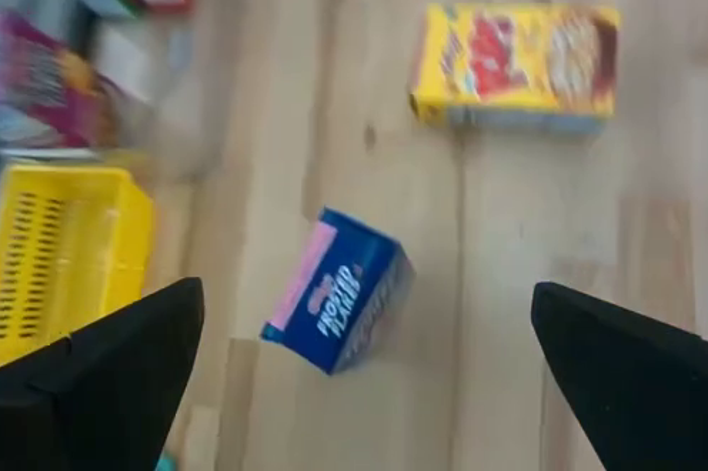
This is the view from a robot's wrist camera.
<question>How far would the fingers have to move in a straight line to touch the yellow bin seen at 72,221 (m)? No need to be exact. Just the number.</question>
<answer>0.37</answer>
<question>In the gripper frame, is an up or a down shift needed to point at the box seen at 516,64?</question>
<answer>up</answer>
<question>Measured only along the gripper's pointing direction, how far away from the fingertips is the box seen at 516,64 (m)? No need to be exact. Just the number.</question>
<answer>0.21</answer>
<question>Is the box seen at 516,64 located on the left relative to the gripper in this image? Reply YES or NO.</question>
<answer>NO</answer>
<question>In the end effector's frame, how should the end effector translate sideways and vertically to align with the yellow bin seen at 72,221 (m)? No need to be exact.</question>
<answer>0.23 left, 0.08 down</answer>
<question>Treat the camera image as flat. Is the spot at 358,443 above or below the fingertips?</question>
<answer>below</answer>
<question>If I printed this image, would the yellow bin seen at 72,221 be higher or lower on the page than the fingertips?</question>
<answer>higher</answer>
